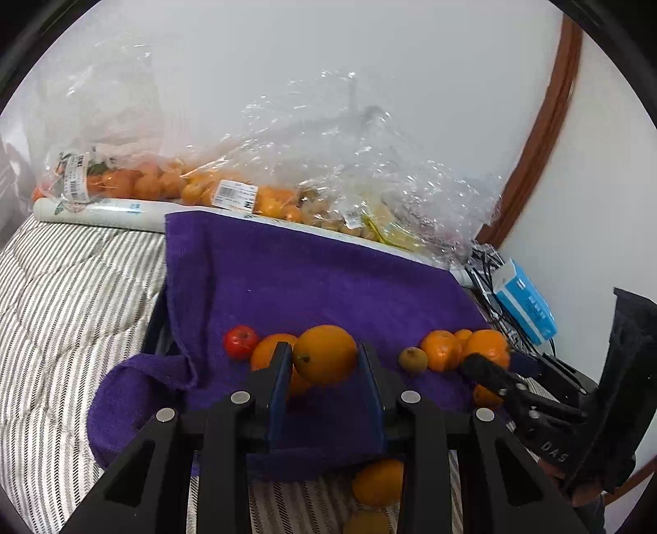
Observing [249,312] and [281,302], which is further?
[281,302]

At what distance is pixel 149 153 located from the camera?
256mm

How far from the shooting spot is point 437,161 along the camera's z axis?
426 mm

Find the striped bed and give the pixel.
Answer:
(74, 288)

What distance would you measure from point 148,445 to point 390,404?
0.077 meters

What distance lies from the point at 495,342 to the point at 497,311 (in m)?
0.257

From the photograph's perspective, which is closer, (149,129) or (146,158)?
(149,129)

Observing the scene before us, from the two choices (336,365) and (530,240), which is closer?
(336,365)

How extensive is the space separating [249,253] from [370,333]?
13.6 centimetres

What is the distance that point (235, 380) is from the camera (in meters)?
0.147

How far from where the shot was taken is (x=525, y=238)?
0.509 meters

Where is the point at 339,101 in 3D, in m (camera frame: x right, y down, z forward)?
(0.021, -0.247, 0.274)

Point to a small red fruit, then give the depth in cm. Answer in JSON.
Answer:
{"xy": [241, 342], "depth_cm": 15.2}

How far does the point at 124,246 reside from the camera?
0.195 meters

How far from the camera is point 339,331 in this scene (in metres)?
0.120

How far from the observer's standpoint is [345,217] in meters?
0.323

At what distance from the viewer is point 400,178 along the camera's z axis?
0.353m

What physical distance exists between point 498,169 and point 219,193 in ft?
2.031

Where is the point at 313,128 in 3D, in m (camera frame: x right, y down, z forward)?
(-0.014, -0.221, 0.307)

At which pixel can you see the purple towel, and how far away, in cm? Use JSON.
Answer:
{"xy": [311, 288], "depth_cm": 24.3}
